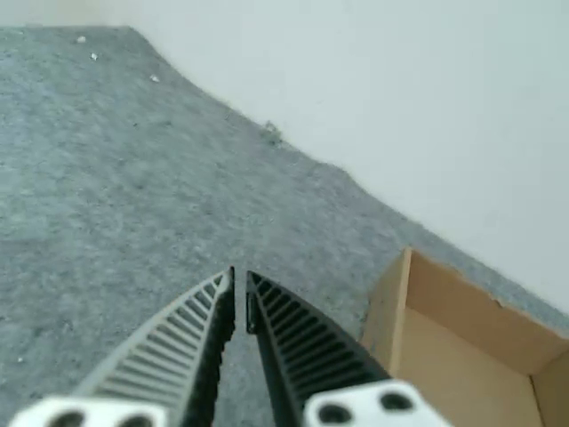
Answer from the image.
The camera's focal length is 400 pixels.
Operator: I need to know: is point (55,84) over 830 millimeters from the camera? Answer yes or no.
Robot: no
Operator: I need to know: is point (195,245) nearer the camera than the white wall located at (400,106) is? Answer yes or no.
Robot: yes
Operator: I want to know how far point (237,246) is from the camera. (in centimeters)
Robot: Looks like 29.7 centimeters.
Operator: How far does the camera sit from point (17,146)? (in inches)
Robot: 11.1 inches from the camera.
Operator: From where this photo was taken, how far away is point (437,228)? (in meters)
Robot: It's about 0.478 meters away.
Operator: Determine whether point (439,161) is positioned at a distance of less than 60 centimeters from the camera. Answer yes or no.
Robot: yes
